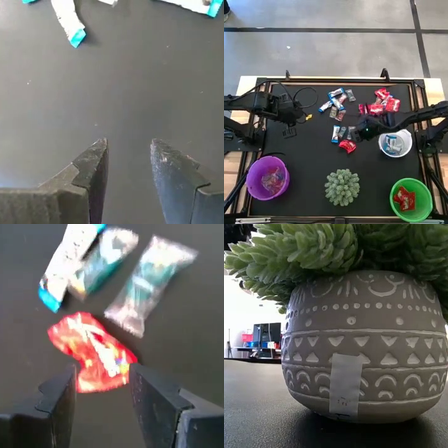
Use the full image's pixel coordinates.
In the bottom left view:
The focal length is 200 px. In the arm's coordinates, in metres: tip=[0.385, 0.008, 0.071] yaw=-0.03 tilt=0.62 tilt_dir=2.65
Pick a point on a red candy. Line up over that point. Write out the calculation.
Red candy: pixel (95, 354)
Spot straight below the gripper: (145, 350)
Gap right in the image ≈ -0.039 m
Gap up in the image ≈ -0.004 m
Image right, in the arm's axes = (cos(yaw), sin(yaw)) = (cos(-0.03), sin(-0.03)) = (1.000, -0.030)
Image up, in the arm's axes = (-sin(yaw), cos(yaw)) = (0.030, 1.000)
Move = gap right × image right + gap up × image up = -0.039 × (1.000, -0.030) + (-0.004) × (0.030, 1.000) = (-0.039, -0.003) m
Goal = tip + move = (0.385, 0.008) + (-0.039, -0.003) = (0.346, 0.005) m
Distance to move = √((-0.039)² + (-0.003)²) = 0.039 m
Lined up before the move (within 0.02 m)? 0.039 ≥ 0.02, so no
